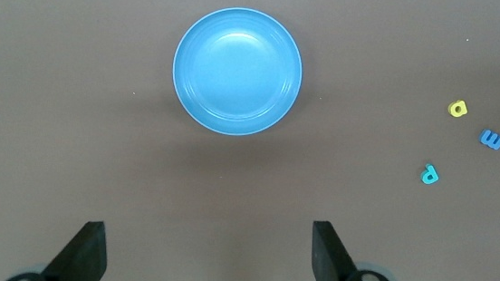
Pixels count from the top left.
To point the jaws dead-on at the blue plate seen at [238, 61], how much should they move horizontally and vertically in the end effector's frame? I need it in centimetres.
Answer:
right: 2.0 and up: 8.3
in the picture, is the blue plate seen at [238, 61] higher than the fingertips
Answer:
yes
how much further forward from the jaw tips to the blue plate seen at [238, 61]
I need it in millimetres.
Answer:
397
